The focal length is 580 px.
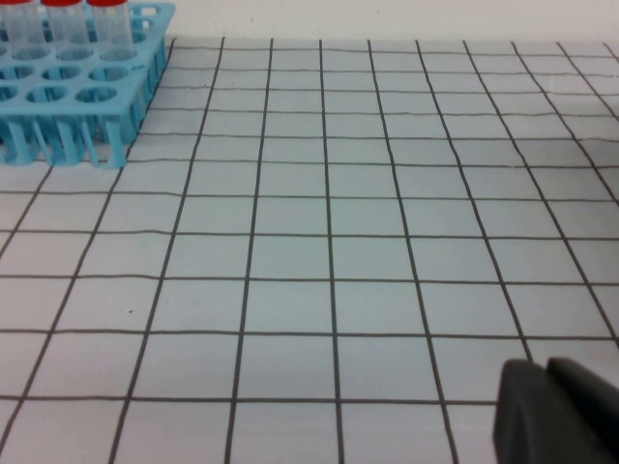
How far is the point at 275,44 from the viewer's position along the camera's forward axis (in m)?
0.603

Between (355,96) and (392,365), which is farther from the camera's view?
(355,96)

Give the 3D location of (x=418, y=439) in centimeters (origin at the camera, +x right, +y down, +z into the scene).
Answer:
(5.5, 9.6, 27.9)

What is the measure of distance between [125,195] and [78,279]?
3.21 inches

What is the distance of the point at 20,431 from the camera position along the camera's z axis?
0.274 meters

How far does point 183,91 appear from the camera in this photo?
1.712 feet

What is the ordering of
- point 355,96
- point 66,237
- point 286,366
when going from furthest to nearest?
point 355,96 > point 66,237 > point 286,366

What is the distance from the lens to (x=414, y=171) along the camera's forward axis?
1.462 feet

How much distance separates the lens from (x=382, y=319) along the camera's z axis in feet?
1.093

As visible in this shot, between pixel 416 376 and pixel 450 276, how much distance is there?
0.263ft

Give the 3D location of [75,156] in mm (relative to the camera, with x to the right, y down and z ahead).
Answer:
(-161, -58, 419)

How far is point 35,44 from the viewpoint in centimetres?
42.9

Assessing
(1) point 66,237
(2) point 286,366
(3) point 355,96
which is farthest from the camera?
(3) point 355,96

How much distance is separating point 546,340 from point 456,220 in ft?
0.351

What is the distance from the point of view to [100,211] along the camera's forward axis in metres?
0.392

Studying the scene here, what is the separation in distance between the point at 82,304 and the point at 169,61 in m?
0.310

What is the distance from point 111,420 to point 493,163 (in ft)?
1.087

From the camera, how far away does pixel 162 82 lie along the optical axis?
1.740ft

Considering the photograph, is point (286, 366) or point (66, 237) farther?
point (66, 237)

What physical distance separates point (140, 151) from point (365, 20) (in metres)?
0.298

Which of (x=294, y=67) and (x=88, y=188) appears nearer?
(x=88, y=188)

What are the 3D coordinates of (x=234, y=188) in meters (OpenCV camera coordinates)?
(-0.049, -0.036, 0.420)

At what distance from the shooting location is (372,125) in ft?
1.625
